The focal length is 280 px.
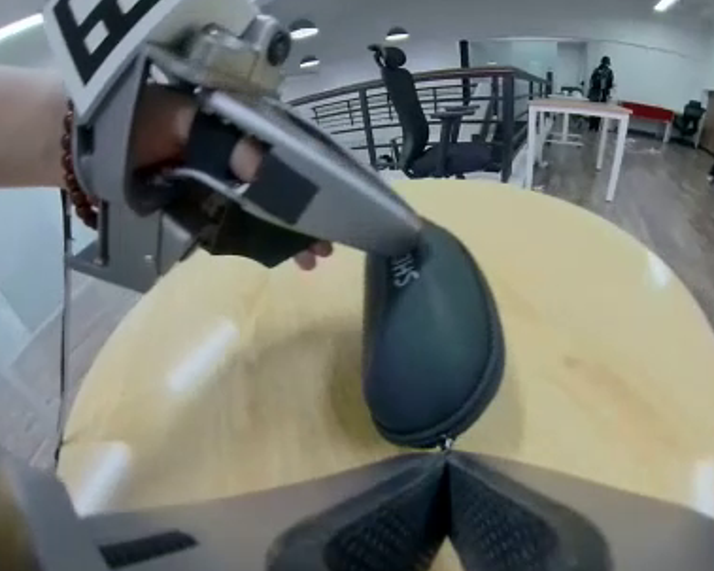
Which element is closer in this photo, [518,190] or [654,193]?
[518,190]

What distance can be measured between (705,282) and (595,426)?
1822mm

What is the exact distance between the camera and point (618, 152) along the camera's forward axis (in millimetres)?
1463

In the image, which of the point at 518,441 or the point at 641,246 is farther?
the point at 641,246

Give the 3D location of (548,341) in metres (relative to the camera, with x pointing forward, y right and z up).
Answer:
(0.158, 0.126, -0.037)

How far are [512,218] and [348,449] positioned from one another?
286mm

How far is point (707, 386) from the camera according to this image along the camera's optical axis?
81 millimetres

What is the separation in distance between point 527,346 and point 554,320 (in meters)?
0.03

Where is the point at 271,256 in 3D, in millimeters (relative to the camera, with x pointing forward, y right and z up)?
(165, -48, 16)

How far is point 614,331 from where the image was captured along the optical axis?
14.2 centimetres

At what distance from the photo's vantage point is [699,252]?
0.96 m

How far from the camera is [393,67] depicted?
1538 millimetres

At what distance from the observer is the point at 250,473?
153 millimetres

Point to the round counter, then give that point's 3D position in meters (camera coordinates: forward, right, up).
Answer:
[643,362], at (0.117, 0.177, -0.047)

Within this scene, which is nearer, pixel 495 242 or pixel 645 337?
pixel 645 337

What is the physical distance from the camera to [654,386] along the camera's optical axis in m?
0.10

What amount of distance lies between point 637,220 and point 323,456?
7.913 ft

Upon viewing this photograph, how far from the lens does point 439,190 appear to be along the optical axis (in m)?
0.40

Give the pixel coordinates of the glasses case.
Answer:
(433,333)
